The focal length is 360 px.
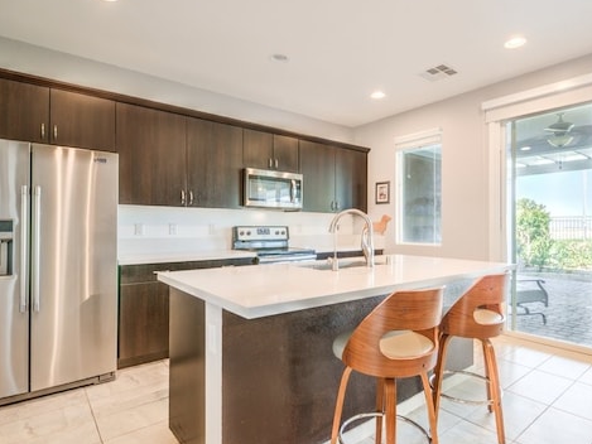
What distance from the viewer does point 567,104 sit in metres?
3.11

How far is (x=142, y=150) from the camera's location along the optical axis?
3377 millimetres

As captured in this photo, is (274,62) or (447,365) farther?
(274,62)

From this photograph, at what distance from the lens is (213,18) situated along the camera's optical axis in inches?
107

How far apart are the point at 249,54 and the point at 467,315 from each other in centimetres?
280

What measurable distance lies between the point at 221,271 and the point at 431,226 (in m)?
3.22

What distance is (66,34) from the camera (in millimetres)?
3045

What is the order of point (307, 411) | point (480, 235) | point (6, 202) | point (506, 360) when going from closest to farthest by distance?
point (307, 411)
point (6, 202)
point (506, 360)
point (480, 235)

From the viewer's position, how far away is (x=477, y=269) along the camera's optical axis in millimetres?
2163

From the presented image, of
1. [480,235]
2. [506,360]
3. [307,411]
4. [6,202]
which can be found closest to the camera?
[307,411]

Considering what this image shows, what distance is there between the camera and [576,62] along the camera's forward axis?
3.07 m

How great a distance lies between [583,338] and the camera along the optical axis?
3.08 meters

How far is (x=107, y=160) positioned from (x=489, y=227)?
11.9 ft

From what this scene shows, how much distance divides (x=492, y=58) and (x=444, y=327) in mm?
2577

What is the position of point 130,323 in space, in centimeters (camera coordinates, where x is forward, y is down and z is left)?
(302, 84, 134)

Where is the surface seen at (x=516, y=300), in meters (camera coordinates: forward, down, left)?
(3.57, 0.83, -2.34)

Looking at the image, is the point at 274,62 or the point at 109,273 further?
the point at 274,62

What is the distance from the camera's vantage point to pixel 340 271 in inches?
81.2

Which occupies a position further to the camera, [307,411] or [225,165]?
[225,165]

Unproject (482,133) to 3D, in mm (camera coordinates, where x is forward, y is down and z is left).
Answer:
(3767, -969, -2048)

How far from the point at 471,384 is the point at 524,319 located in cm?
144

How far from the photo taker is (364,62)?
132 inches

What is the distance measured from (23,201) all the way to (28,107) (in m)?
0.88
